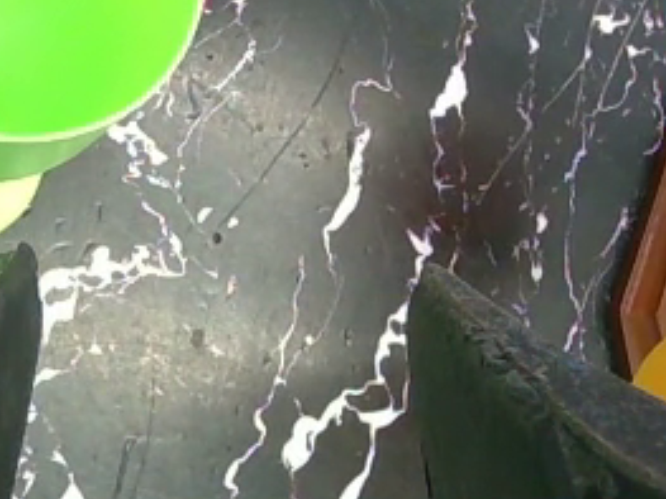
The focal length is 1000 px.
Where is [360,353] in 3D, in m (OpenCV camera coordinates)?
(0.010, 0.039, 0.393)

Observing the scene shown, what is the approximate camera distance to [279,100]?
0.393 meters

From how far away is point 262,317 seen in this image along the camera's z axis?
0.376 m

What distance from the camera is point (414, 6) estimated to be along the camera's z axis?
1.409 feet

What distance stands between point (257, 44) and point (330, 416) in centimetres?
14.8

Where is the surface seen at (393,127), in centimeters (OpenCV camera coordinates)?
(2.5, -5.1, 41.5)

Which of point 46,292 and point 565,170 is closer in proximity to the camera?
point 46,292

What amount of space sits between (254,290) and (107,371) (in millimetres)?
64

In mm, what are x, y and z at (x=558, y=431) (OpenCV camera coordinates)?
(19, 15, 87)

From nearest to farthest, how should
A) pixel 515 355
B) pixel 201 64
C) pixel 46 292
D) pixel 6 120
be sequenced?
pixel 515 355
pixel 6 120
pixel 46 292
pixel 201 64

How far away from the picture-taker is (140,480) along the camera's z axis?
0.348 meters

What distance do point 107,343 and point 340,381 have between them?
0.092m

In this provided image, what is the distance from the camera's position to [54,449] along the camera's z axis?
0.336m

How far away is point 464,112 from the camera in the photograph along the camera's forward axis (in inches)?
17.03

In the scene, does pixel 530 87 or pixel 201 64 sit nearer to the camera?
pixel 201 64

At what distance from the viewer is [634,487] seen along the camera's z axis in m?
0.071

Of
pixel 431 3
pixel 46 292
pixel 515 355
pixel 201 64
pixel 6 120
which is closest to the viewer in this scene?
pixel 515 355

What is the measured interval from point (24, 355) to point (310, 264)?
25.3cm

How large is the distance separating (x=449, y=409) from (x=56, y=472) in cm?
24.5

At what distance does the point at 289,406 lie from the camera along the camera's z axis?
0.376 m

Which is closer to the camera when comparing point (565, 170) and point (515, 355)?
point (515, 355)

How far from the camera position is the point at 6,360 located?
12.7cm

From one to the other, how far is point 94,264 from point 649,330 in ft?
0.782
